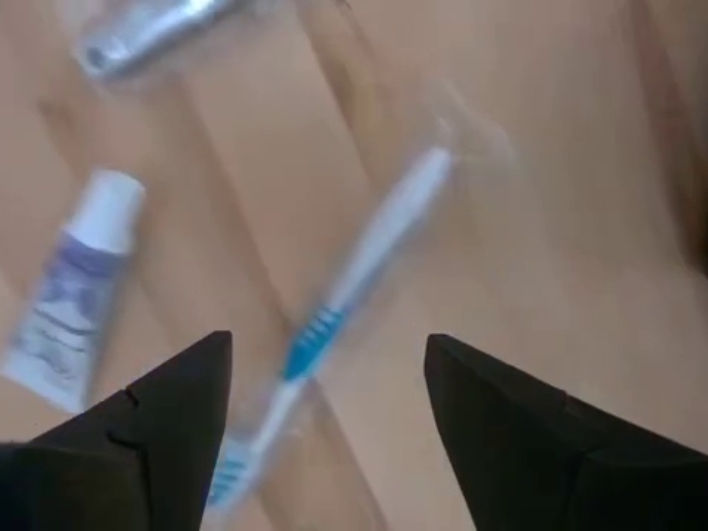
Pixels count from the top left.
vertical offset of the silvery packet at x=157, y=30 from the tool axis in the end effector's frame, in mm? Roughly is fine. Up 72 millimeters
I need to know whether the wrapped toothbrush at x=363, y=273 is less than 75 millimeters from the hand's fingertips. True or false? True
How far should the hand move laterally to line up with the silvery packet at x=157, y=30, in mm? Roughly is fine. Left 51 millimeters
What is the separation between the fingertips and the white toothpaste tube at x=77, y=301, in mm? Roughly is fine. 97 millimeters
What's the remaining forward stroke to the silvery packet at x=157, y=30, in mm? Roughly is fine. 63 millimeters
